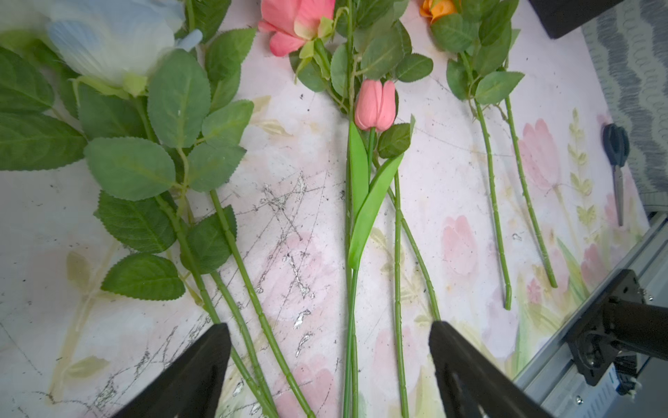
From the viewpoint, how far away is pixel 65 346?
15.2cm

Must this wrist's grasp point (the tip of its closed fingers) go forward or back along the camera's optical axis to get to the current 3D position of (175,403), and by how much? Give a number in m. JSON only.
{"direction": "back", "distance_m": 0.032}

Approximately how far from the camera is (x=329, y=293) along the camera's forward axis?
0.22 metres

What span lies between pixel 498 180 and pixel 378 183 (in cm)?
20.5

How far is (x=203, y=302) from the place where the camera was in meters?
0.17

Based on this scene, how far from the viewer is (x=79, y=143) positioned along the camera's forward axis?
144mm

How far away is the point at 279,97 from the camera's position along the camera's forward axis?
22.1 centimetres

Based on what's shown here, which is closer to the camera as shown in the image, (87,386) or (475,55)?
(87,386)

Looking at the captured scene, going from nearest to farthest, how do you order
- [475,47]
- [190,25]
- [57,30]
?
[57,30] → [190,25] → [475,47]

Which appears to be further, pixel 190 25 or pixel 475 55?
pixel 475 55

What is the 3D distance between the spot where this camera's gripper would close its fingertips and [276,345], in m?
0.12

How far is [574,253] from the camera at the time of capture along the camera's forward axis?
353mm

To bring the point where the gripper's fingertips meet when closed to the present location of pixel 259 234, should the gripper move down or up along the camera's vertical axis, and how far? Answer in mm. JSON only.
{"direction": "up", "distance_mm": 26}

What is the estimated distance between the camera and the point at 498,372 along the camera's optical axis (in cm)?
6.7

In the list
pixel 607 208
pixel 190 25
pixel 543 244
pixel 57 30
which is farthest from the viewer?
pixel 607 208

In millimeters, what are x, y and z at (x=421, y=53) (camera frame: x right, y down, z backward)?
(114, -175, -291)

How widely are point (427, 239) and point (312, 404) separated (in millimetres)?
186

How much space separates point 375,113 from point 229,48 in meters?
0.13

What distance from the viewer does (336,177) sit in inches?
9.13

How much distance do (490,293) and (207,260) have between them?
315 millimetres

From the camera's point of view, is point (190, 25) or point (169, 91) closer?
point (169, 91)

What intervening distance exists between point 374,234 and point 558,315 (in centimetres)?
30.5

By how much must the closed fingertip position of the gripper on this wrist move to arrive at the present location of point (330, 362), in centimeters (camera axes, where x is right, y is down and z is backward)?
(0.0, 8.2, -11.5)

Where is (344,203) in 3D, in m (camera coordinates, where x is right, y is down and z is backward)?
(0.014, 0.000, -0.232)

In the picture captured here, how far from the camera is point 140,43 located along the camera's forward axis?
130 mm

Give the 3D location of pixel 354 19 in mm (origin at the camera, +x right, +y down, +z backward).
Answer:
(23, -165, -224)

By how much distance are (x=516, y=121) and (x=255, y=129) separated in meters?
0.37
